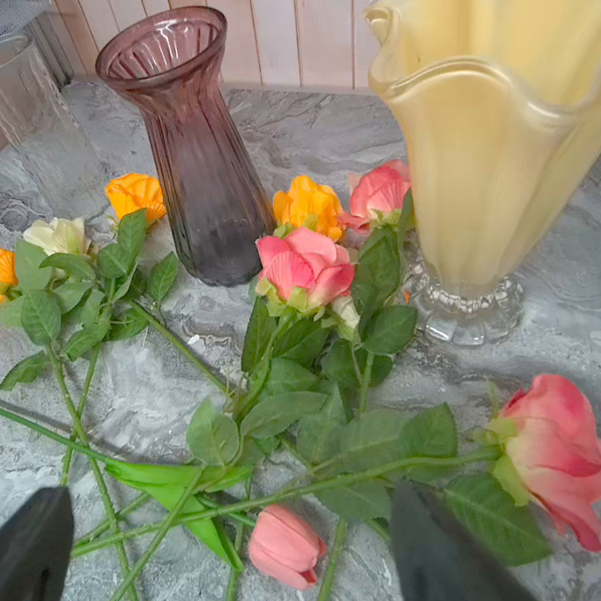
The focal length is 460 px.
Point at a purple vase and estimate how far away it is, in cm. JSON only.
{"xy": [190, 121], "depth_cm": 33.6}
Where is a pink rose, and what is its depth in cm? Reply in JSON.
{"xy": [553, 466], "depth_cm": 25.5}
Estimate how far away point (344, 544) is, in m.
0.299
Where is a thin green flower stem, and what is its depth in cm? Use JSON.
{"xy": [163, 528], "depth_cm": 30.1}
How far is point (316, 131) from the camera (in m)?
0.577
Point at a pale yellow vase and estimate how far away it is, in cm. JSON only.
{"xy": [534, 39], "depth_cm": 26.0}
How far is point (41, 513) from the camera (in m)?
0.077
